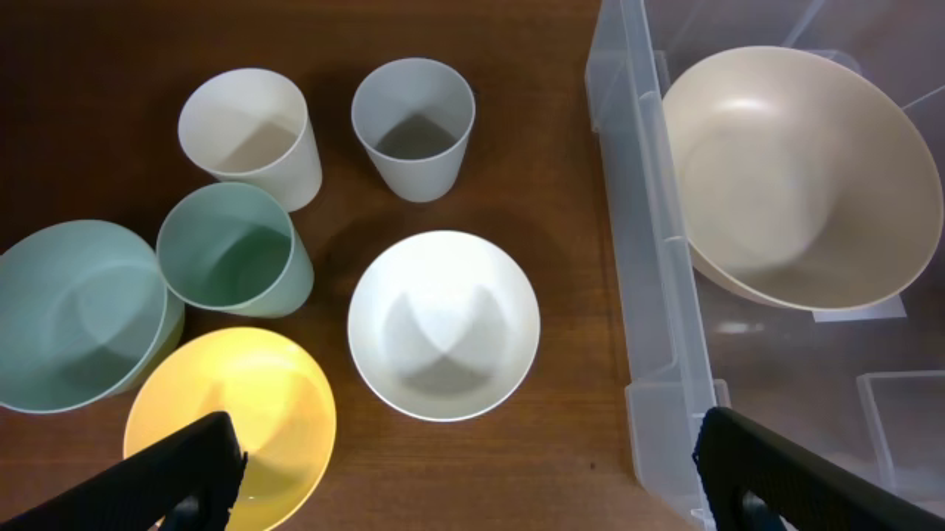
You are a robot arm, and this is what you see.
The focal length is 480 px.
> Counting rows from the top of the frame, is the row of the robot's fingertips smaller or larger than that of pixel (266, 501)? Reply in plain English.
The row number is smaller for the robot's fingertips.
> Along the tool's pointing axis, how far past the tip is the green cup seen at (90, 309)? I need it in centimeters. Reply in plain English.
Looking down the gripper's axis, the fingertips are behind the green cup seen at (90, 309) by 21.6 cm.
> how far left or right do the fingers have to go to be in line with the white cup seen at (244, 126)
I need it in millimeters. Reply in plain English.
Seen from the wrist camera, the white cup seen at (244, 126) is offset from the fingertips by 163 mm left.
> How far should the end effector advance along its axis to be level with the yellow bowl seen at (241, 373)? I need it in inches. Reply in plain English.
Moving straight along its axis, the tool tip reaches the level of the yellow bowl seen at (241, 373) after 7.4 in.
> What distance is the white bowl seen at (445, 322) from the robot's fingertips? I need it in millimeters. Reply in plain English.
Measured from the fingertips, the white bowl seen at (445, 322) is 250 mm away.
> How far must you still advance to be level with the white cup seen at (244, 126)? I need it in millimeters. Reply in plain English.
Along the tool axis, the white cup seen at (244, 126) sits beyond the tool tip by 276 mm.
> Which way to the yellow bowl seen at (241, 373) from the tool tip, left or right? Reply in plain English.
Horizontally, the yellow bowl seen at (241, 373) is offset from the gripper to the left.
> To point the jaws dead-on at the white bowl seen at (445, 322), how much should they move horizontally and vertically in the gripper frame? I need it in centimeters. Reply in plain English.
To center the white bowl seen at (445, 322) on the tool axis, the gripper moves 2.0 cm left and 11.5 cm down.
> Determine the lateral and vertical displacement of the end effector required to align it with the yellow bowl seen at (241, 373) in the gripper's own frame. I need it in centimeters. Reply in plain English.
To center the yellow bowl seen at (241, 373) on the tool axis, the gripper moves 15.8 cm left and 13.6 cm down.
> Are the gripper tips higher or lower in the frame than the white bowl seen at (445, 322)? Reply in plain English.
In the frame, the gripper tips appear lower than the white bowl seen at (445, 322).
